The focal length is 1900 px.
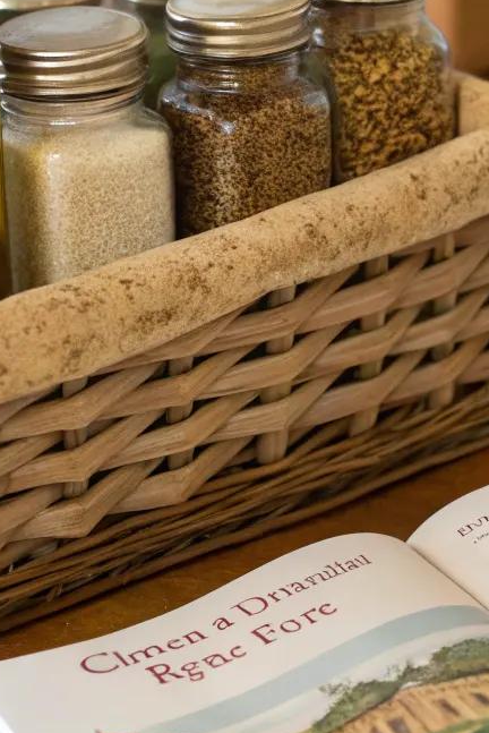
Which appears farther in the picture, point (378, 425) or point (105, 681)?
point (378, 425)

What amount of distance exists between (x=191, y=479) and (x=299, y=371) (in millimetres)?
67

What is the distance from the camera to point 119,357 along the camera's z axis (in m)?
0.74

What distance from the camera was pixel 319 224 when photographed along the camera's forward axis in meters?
0.79

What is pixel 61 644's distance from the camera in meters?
0.78

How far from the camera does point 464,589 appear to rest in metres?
0.80

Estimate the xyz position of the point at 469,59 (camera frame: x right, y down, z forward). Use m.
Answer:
(0.17, -0.23, 1.40)

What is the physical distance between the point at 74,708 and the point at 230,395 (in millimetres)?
158

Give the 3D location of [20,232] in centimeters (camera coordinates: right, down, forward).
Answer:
(-9, -6, 80)

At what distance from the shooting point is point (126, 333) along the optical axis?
2.41 ft

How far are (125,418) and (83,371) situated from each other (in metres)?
0.05

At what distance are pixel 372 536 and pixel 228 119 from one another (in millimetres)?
189

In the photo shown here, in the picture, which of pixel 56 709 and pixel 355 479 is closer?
pixel 56 709

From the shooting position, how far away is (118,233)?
31.1 inches

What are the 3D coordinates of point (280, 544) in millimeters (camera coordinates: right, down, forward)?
(16, 79, 859)

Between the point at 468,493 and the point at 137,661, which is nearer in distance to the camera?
the point at 137,661

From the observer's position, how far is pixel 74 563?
2.59 feet

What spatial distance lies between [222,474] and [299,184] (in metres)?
0.13

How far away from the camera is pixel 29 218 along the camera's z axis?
789 millimetres

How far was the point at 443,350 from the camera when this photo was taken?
2.94 ft

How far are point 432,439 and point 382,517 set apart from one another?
0.18 ft
